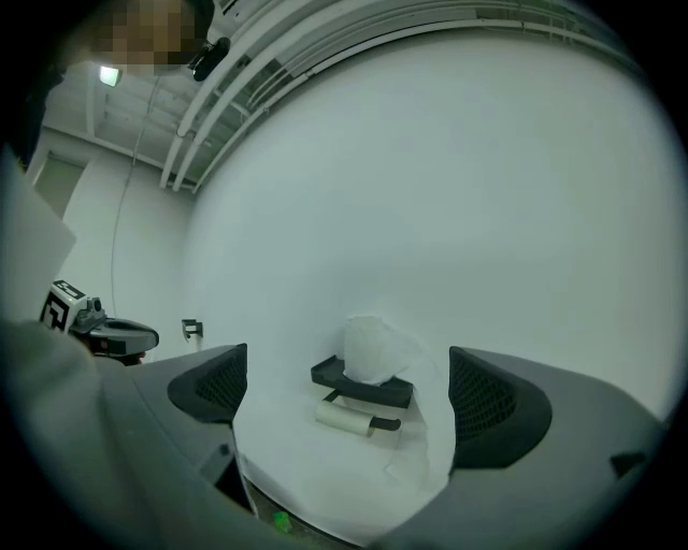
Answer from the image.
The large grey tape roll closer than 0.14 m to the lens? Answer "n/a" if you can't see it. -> n/a
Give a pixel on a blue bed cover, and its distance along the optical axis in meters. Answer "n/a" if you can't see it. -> n/a
